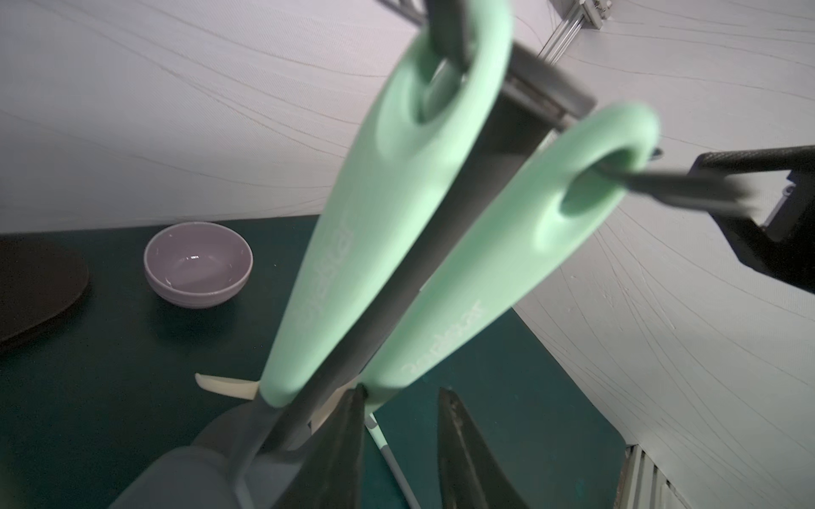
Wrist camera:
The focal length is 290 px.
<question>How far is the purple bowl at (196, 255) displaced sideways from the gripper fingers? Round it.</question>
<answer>For the purple bowl at (196, 255): 28 centimetres to the left.</answer>
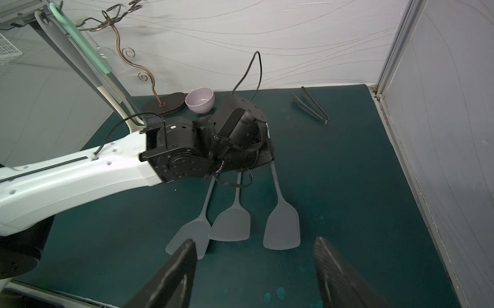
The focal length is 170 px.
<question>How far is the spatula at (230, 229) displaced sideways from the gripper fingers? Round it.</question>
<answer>For the spatula at (230, 229): 5 centimetres to the left.</answer>
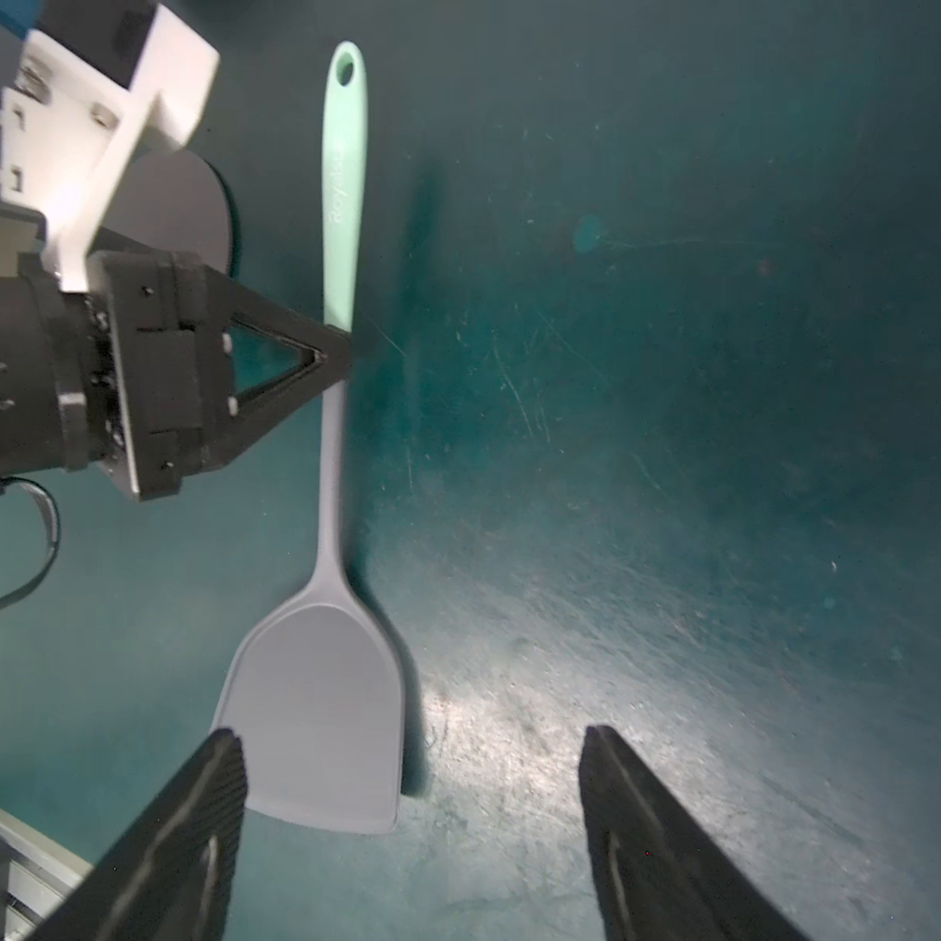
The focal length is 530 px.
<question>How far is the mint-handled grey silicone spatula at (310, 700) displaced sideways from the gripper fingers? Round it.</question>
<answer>For the mint-handled grey silicone spatula at (310, 700): 5 centimetres to the left.</answer>
